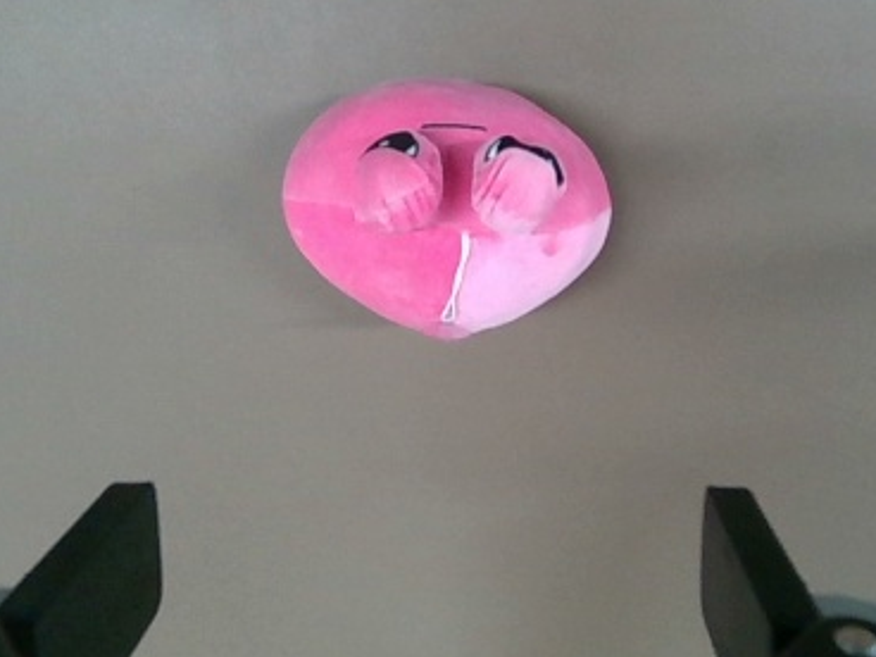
How far to go forward till I'm level with the pink toy at <446, 201>?
31.4 centimeters
In the camera on the hand, the pink toy at <446, 201> is how much up or down from the gripper center line?
Up 3.1 centimeters
